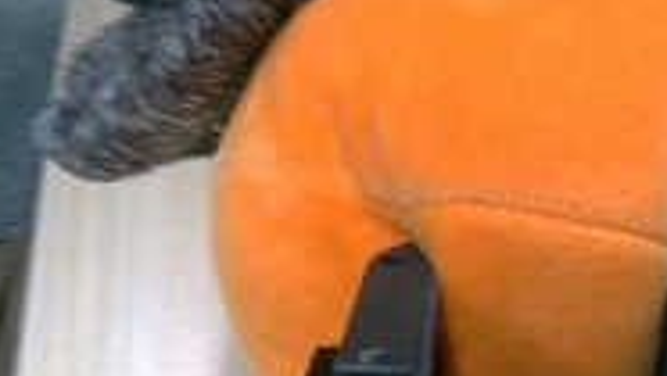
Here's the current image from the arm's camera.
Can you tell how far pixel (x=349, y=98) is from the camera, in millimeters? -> Maybe 104mm.
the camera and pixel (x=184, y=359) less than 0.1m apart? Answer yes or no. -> No
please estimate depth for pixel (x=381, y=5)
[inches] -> Close to 4.5in.
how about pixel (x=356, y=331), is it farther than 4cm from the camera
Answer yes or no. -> Yes
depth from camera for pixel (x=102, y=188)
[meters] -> 0.255m.
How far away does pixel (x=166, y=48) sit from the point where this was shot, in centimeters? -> Pixel (x=166, y=48) sits about 14.2cm away.
